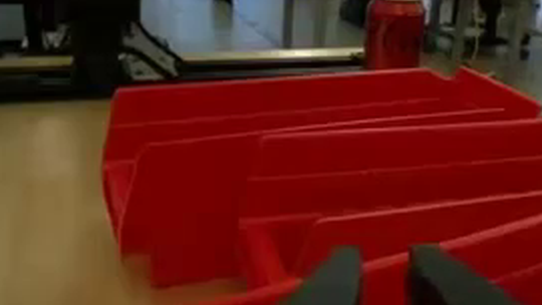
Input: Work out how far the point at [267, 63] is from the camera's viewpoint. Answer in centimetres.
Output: Roughly 84 centimeters
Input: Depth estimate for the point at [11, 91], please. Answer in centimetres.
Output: Roughly 71 centimeters
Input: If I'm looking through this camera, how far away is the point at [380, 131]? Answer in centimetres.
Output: Roughly 38 centimeters
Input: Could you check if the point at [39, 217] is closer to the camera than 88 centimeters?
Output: Yep
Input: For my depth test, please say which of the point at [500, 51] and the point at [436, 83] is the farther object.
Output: The point at [500, 51]
